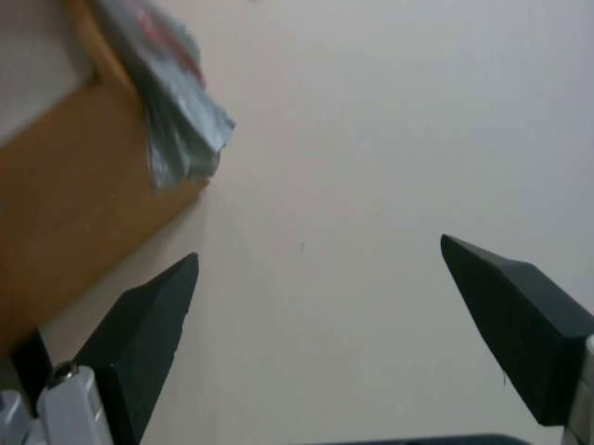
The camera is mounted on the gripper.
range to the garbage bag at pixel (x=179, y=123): 12.4 inches.
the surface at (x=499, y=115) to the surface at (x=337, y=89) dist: 13.3 inches.
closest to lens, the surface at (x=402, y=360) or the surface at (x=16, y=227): The surface at (x=16, y=227).
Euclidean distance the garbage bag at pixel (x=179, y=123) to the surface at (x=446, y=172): 20.3 inches.
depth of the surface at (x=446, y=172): 23.8 inches.
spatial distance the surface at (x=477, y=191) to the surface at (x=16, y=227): 28.8 inches.
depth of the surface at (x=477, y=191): 23.6 inches.
